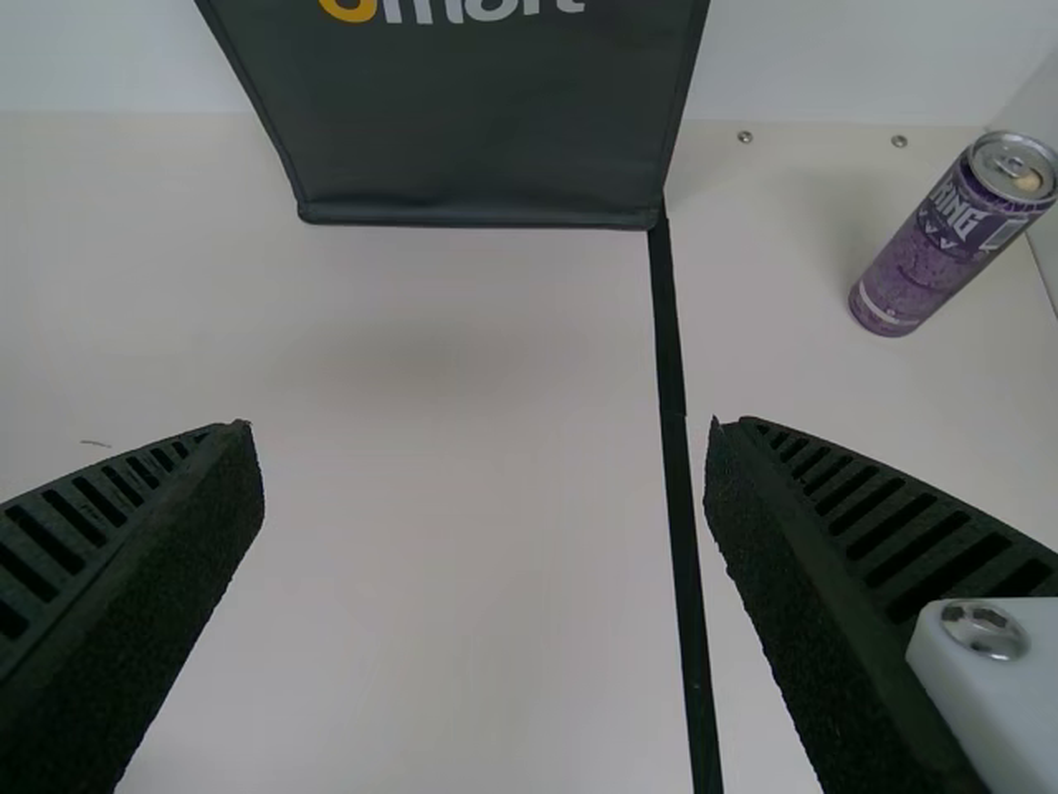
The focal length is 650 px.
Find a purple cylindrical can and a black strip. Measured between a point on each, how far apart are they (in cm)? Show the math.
Purple cylindrical can: at (1000, 182), depth: about 36.8 cm
Black strip: at (703, 736), depth: about 38.4 cm
Offset in the image plane: about 36.5 cm
Depth offset = 38.4 - 36.8 = 1.6 cm
Straight-line distance = sqrt(offset in the image plane^2 + depth offset^2) = sqrt(36.5^2 + 1.6^2) = 36.5 cm
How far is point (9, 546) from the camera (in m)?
0.076
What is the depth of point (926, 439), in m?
0.466
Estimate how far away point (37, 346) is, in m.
0.490
